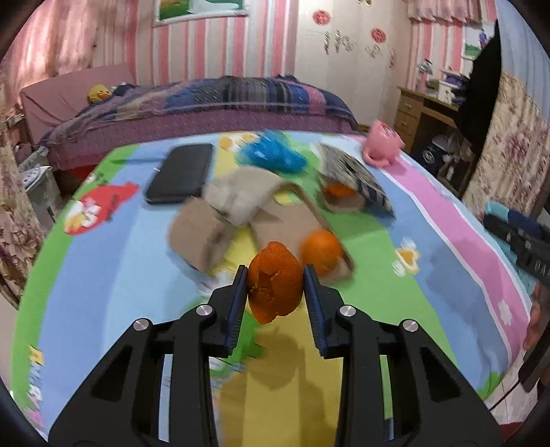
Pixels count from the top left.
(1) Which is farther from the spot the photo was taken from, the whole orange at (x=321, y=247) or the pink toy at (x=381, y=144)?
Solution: The pink toy
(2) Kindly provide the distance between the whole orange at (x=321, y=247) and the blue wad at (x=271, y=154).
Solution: 16.2 cm
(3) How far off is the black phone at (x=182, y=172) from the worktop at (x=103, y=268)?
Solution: 16.7 cm
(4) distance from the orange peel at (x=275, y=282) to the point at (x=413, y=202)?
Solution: 28.4 cm
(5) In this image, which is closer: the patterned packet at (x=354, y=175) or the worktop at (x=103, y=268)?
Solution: The worktop
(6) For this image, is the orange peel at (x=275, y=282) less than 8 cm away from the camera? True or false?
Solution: False
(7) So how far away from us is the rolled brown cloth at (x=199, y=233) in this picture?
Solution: 16.6 cm
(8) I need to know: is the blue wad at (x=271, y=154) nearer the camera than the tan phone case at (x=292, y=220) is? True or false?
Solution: False
